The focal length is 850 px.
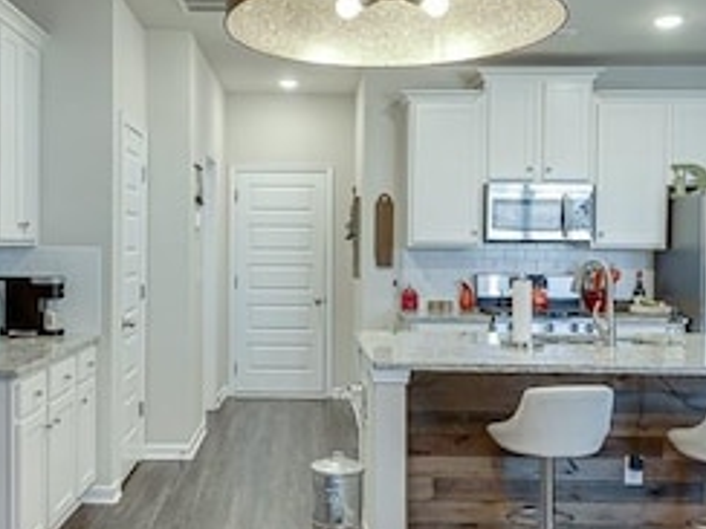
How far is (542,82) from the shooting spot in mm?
5868

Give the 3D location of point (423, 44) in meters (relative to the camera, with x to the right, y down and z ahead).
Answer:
(0.16, -0.51, 2.02)

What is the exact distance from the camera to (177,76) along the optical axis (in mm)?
5353

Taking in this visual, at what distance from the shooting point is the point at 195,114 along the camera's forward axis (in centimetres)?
555

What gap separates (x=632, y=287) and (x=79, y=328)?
392 centimetres

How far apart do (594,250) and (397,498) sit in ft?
10.7

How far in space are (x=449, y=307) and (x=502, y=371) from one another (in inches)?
104

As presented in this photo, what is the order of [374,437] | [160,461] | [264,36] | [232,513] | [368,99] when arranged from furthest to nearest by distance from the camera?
[368,99], [160,461], [232,513], [374,437], [264,36]

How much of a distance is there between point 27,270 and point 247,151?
10.8 feet

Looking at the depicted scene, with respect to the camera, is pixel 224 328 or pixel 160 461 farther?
pixel 224 328

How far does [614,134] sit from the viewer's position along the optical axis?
600 cm

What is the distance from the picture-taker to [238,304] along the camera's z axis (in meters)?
7.37

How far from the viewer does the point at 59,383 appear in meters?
3.69

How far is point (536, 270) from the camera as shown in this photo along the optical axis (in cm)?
626

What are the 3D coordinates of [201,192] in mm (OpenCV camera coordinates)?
(-1113, -521, 6055)

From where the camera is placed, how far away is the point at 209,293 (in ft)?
20.8

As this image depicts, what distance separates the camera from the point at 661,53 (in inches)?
240

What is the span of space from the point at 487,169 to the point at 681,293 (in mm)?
1505

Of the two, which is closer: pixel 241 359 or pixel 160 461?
pixel 160 461

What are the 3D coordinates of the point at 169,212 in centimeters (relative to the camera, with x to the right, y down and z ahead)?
(-119, -33, 537)

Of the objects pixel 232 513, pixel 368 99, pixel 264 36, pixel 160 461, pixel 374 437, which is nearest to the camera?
pixel 264 36

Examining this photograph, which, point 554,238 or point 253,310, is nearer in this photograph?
point 554,238

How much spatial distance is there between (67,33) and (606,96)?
3.61m
